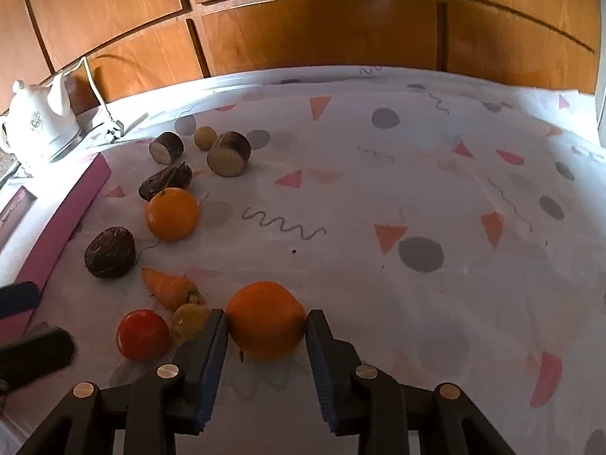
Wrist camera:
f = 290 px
1. With the gripper opened to 2 cm, will the orange fit between the fingers?
no
2. Farther one, the orange or the white kettle? Use a full sentence.
Between the orange and the white kettle, the object deeper in the scene is the white kettle.
3. How far is the white kettle at (38, 126) located from the orange at (266, 312)? A rough figure will do. Use a full sentence.
A string stretched from the white kettle to the orange would measure 54 cm.
